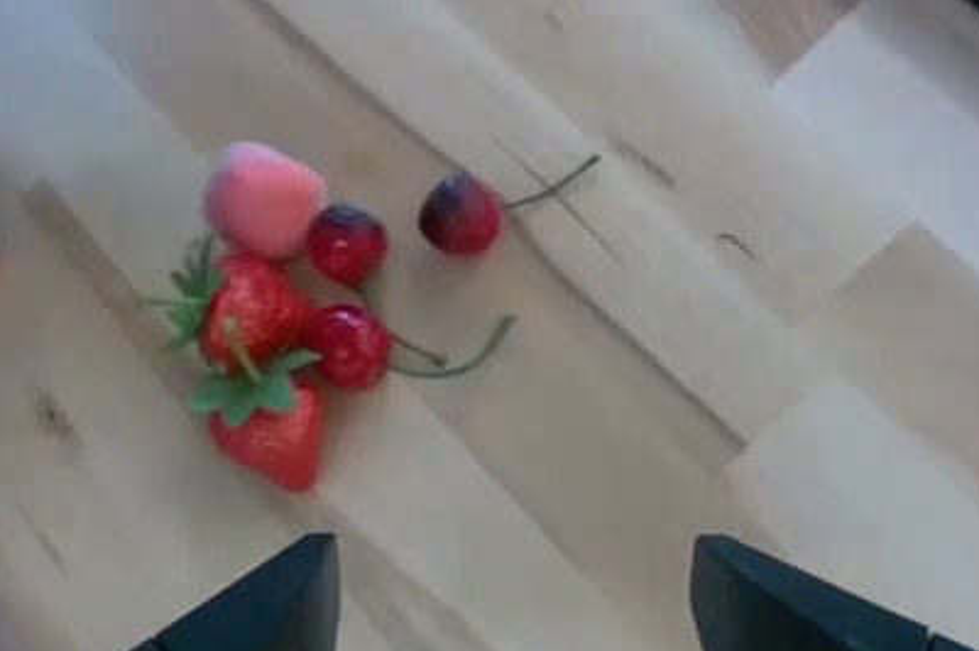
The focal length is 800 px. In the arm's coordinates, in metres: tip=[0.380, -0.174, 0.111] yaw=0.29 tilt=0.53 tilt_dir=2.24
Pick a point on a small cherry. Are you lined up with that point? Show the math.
Small cherry: pixel (348, 238)
Spot straight below the gripper: (590, 552)
Gap right in the image ≈ -0.063 m
Gap up in the image ≈ 0.087 m
Image right, in the arm's axes = (cos(yaw), sin(yaw)) = (cos(0.29), sin(0.29)) = (0.958, 0.286)
Image up, in the arm's axes = (-sin(yaw), cos(yaw)) = (-0.286, 0.958)
Move = gap right * image right + gap up * image up = -0.063 * (0.958, 0.286) + 0.087 * (-0.286, 0.958) = (-0.085, 0.065) m
Goal = tip + move = (0.380, -0.174) + (-0.085, 0.065) = (0.295, -0.109) m
Distance to move = sqrt((-0.085)^2 + 0.065^2) = 0.107 m
Lined up (within 0.02 m)? 0.107 >= 0.02, so no
